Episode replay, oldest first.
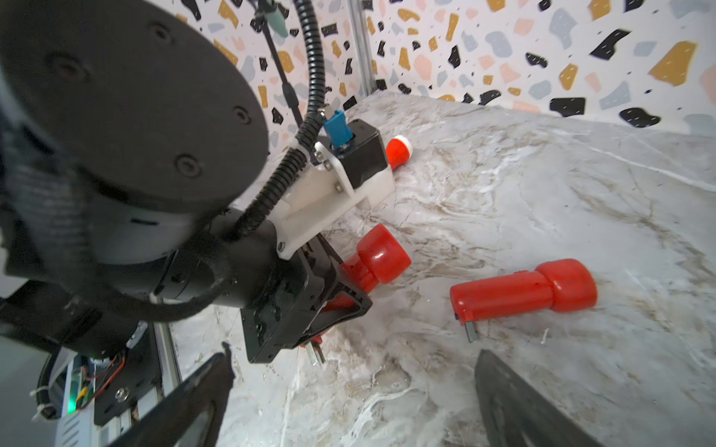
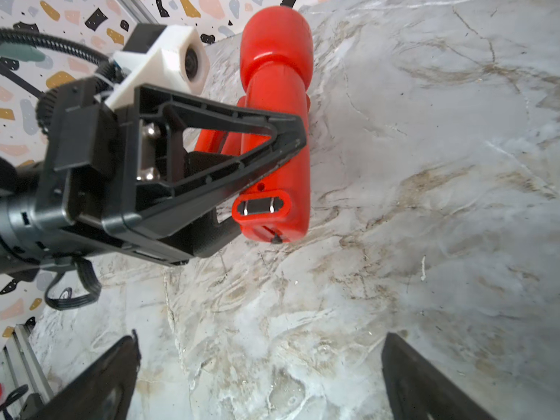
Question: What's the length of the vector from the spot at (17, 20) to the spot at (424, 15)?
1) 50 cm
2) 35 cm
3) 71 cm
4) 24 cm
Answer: 3

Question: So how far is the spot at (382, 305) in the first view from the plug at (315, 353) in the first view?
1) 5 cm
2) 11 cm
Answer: 2

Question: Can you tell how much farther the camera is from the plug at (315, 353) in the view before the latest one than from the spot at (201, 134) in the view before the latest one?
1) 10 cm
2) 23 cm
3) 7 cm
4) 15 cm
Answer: 4

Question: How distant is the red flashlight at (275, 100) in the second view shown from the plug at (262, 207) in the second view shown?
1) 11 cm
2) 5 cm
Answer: 2

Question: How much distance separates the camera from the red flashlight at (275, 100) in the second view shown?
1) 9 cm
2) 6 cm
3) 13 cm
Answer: 3

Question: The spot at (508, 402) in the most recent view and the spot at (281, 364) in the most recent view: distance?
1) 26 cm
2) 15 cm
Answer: 2

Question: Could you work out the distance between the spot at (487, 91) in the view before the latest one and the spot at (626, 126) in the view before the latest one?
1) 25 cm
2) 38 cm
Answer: 1

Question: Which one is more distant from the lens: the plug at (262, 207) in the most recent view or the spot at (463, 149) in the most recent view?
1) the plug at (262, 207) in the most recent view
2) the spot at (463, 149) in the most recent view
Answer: 2

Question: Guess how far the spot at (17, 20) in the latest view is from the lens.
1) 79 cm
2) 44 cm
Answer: 2

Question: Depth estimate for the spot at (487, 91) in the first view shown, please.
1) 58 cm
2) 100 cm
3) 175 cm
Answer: 1

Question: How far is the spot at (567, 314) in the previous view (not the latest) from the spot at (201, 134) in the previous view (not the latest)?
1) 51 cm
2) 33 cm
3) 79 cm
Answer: 2

